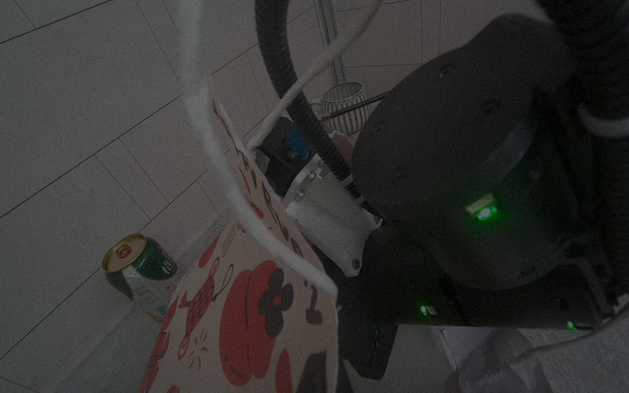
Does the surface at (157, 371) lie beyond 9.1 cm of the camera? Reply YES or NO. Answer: YES
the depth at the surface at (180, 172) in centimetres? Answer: Roughly 50.5 cm
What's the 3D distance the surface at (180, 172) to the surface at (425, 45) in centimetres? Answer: Roughly 57.2 cm
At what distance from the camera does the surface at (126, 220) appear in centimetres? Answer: Roughly 44.9 cm
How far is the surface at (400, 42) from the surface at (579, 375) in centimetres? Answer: Roughly 64.3 cm
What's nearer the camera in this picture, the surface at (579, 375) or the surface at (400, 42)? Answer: The surface at (579, 375)
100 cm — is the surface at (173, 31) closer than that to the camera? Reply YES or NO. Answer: YES
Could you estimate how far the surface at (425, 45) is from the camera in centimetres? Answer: Roughly 65.2 cm
